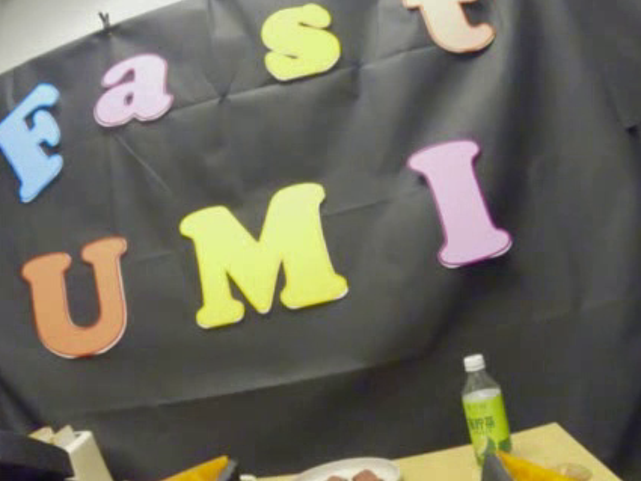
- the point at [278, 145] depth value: 113.8cm
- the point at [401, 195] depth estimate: 106.9cm
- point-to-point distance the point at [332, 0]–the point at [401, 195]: 68.7cm
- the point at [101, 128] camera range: 118.0cm
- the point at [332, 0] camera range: 121.3cm
